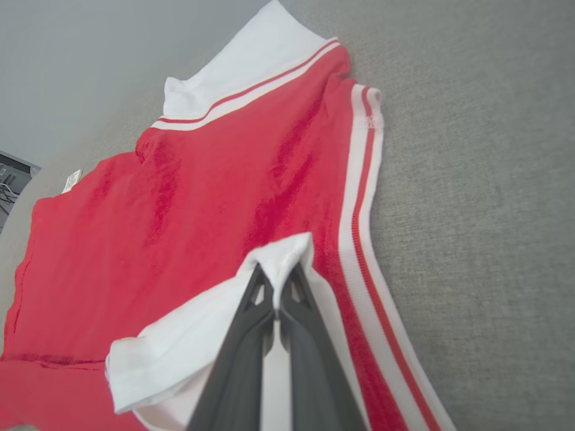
<question>When you look at this picture and think about how far things are from the camera, which would you say is nearer, point (574, 195) or point (299, 97)?</question>
<answer>The nearer one is point (574, 195).</answer>
<question>How far would I have to move to get from point (61, 40) to point (77, 64) in a straight line?</question>
<answer>Just about 5.3 centimetres.</answer>
<question>distance from point (370, 272) to point (299, 97)?</question>
<answer>10.9 centimetres</answer>
